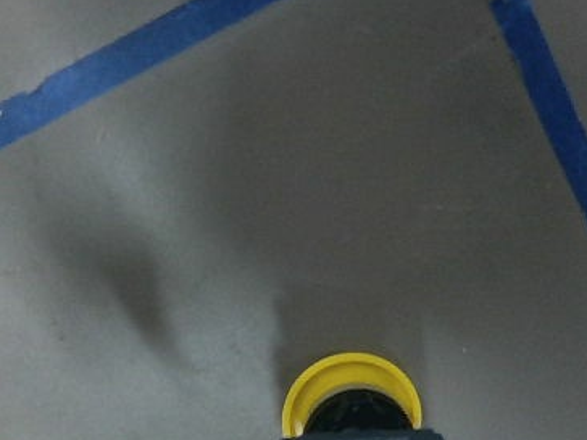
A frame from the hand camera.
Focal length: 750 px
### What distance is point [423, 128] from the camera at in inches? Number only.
7.9

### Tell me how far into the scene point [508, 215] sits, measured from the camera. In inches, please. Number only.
8.1

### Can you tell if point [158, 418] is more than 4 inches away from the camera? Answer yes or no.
Yes.

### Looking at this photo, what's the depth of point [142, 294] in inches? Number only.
8.1

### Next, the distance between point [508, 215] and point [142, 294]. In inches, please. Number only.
4.0

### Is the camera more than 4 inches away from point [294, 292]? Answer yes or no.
Yes.

